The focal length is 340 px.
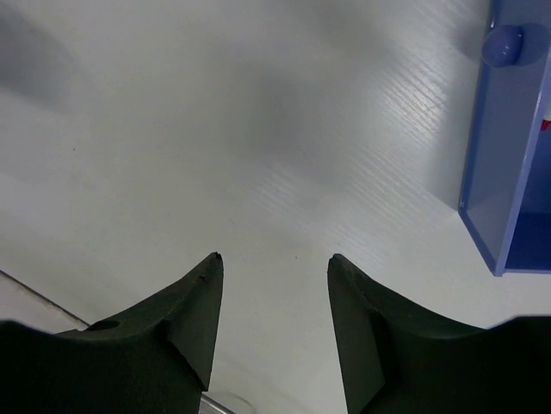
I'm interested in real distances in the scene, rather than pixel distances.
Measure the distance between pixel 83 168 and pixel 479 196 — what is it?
307 millimetres

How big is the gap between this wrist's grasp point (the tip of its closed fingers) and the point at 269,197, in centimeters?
12.6

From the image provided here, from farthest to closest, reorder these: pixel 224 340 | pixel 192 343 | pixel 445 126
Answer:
pixel 224 340, pixel 445 126, pixel 192 343

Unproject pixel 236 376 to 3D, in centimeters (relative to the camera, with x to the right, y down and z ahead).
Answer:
(-5.1, 18.5, 37.9)

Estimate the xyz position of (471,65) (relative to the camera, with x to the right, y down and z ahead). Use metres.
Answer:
(0.116, -0.089, 0.205)

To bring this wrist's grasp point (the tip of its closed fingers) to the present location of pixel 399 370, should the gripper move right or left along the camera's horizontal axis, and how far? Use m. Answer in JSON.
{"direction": "right", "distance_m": 0.025}

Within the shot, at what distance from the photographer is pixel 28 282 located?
37.5 cm

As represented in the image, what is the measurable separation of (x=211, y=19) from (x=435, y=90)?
153 mm

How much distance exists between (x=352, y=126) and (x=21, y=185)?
306 mm

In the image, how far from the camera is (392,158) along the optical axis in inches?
9.40

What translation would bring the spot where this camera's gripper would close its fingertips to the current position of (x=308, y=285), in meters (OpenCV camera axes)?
(0.027, 0.044, 0.153)

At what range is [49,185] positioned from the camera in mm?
307

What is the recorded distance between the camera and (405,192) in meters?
0.248

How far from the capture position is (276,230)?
0.283 metres

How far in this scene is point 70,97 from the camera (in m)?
0.265

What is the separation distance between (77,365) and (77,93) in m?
0.277

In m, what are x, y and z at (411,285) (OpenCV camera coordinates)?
(0.108, 0.062, 0.282)

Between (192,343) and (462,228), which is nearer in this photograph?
(192,343)

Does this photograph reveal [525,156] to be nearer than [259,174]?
Yes

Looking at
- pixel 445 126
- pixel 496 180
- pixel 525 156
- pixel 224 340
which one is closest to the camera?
pixel 525 156

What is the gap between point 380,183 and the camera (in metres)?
0.248

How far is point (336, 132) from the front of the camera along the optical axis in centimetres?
23.8

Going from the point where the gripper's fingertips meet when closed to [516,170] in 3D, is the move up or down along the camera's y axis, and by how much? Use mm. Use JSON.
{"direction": "up", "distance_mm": 41}

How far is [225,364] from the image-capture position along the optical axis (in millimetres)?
373

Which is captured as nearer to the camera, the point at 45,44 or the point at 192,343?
the point at 192,343

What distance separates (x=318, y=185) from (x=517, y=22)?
0.484 feet

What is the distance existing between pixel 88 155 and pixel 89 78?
0.212ft
